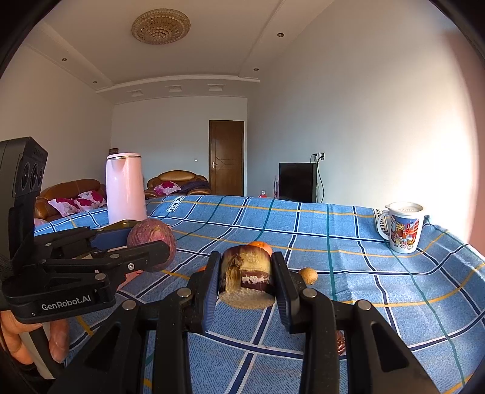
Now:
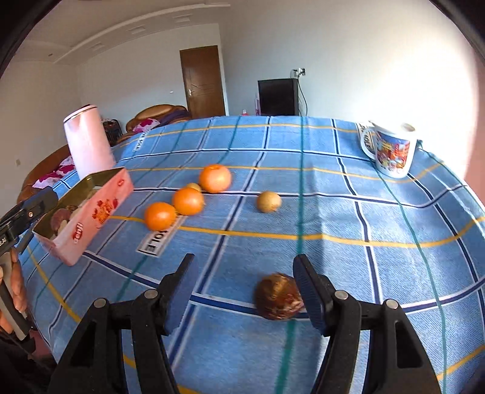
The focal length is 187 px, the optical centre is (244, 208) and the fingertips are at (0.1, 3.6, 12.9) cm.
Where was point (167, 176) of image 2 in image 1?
[207, 243]
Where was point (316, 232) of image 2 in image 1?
[347, 299]
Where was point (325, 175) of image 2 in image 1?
[349, 256]
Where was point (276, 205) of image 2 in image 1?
[314, 278]
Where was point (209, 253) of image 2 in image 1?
[261, 314]
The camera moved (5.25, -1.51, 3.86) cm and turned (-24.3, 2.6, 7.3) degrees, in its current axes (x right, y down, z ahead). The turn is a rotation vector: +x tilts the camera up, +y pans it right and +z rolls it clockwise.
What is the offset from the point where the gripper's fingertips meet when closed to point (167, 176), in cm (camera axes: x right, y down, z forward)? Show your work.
In image 1: (207, 243)
Lens distortion: too large to triangulate
Depth ≈ 32.8 cm
Right of the camera ≈ -14.6 cm
Down from the camera ≈ -6.1 cm
From the fingertips = (right, down, depth) - fingertips = (-14.6, -6.1, 32.8) - (0.1, 3.6, 12.9) = (-14.7, -9.7, 19.9) cm
Between the fingers? no
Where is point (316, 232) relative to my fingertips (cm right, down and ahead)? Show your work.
In image 1: (347, 299)
Lens distortion: too large to triangulate
Depth ≈ 17.9 cm
Right of the camera ≈ 7.3 cm
Down from the camera ≈ 2.5 cm
From the fingertips = (right, down, depth) - fingertips = (7.3, 2.5, 17.9) - (0.1, 3.6, 12.9) = (7.2, -1.1, 5.0) cm
Between the fingers? no
